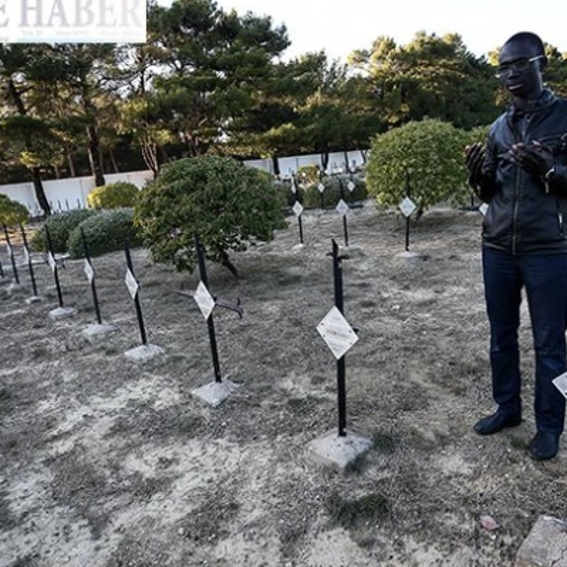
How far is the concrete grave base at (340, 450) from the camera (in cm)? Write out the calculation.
Edge pixels: (309, 448), (372, 443)
Physical size: about 39.7 cm
Size in the image = sqrt((372 - 309)^2 + (448 - 443)^2) = 63 px
Focal length: about 480 px
Depth = focal length * physical size / size in the image = 480 * 39.7 / 63 = 302.5 cm
